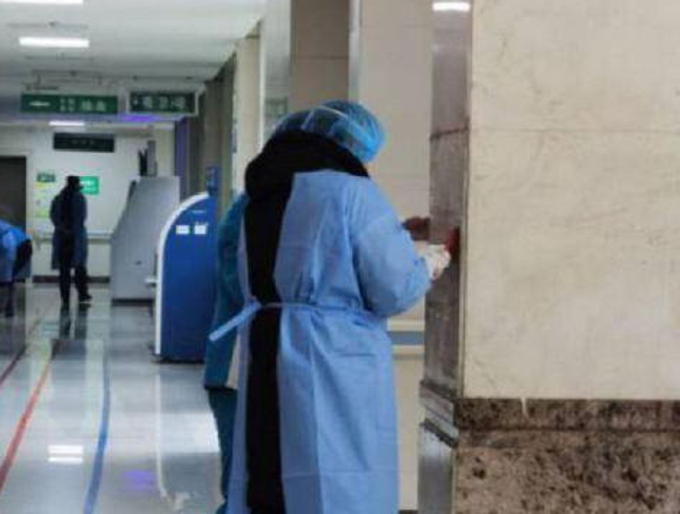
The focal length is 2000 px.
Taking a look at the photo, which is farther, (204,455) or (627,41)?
(204,455)

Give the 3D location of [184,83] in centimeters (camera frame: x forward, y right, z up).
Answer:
(2062, -161, 179)

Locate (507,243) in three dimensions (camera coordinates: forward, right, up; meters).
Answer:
(4.81, 0.40, 0.03)

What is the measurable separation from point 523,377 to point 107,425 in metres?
6.62

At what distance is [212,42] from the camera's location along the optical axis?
15.6m

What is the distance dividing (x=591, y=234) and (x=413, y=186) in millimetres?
3098

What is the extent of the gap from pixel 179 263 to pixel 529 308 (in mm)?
10052

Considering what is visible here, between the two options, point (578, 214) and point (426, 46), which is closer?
point (578, 214)

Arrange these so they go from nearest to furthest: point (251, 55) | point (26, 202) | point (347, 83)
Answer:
point (347, 83) < point (251, 55) < point (26, 202)

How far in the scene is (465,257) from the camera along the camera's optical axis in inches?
190

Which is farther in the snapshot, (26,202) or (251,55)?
(26,202)

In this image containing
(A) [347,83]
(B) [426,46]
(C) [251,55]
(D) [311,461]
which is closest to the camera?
(D) [311,461]

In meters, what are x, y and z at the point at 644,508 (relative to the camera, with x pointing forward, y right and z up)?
(4.83, 0.73, -0.61)

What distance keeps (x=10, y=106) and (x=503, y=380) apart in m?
21.7

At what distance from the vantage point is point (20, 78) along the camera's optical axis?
20681 millimetres

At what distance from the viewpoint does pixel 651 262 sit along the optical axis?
15.9 feet

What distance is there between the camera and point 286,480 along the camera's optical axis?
15.1 ft

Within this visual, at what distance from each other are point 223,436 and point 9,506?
2.88 m

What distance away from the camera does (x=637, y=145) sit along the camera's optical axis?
15.9 feet

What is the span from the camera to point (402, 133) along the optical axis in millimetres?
7841

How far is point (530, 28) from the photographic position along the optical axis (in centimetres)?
481

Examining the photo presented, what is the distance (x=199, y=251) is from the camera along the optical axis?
48.2ft

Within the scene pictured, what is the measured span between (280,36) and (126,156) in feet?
80.2
